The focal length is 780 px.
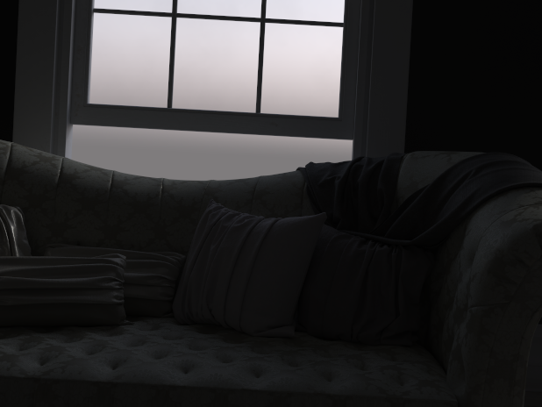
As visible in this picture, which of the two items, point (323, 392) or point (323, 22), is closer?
point (323, 392)

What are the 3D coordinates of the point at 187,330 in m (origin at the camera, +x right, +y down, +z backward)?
(-0.29, 0.44, -2.74)

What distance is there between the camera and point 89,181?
3.23m

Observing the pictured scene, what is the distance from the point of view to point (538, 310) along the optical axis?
6.93ft

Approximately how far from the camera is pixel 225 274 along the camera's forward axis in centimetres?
277

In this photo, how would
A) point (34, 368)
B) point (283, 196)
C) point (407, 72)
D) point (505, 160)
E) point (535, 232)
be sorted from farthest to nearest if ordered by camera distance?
point (407, 72) > point (283, 196) > point (505, 160) > point (34, 368) > point (535, 232)

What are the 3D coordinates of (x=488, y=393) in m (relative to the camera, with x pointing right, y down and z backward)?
(0.60, 0.53, -2.14)

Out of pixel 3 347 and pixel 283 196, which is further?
pixel 283 196

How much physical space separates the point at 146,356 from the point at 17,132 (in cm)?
174

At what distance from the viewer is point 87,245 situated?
3136 millimetres

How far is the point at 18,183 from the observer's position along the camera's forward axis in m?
3.16

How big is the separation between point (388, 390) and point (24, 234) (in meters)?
1.58

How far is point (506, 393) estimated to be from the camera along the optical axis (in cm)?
213

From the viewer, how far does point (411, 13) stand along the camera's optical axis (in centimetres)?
360

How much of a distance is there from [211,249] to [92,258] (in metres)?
0.42

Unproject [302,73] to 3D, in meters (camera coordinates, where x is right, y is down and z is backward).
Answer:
(0.15, -0.63, -3.75)

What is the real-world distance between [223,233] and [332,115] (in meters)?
1.13

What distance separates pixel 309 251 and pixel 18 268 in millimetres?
995

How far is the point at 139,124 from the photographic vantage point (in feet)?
12.4

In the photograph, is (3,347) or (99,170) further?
(99,170)

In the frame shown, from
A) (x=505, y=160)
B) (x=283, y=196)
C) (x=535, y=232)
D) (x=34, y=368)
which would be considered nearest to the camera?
(x=535, y=232)

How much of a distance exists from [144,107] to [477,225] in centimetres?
192

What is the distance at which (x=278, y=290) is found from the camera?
2.72 m
